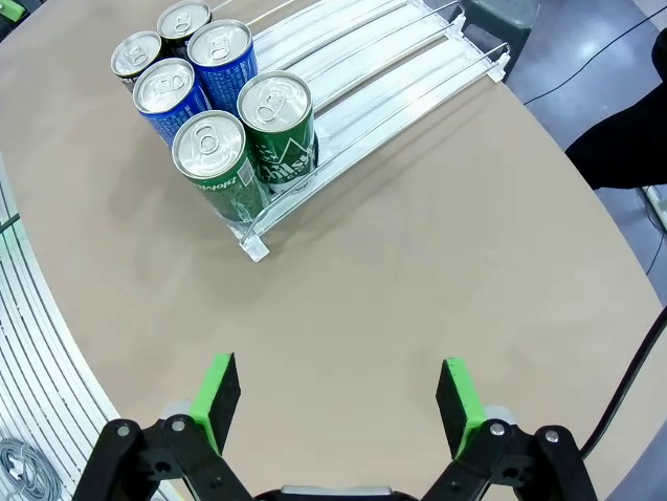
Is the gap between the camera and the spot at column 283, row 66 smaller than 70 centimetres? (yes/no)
Yes.
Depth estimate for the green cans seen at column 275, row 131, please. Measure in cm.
Around 24.2 centimetres.
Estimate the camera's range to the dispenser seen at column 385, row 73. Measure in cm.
Around 40.7 centimetres.
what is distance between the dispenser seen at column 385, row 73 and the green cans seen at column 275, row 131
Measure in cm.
Around 23.1 centimetres.
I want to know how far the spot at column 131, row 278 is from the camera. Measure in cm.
Around 36.3 centimetres.
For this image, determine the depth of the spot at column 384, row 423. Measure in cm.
Around 34.0 centimetres.
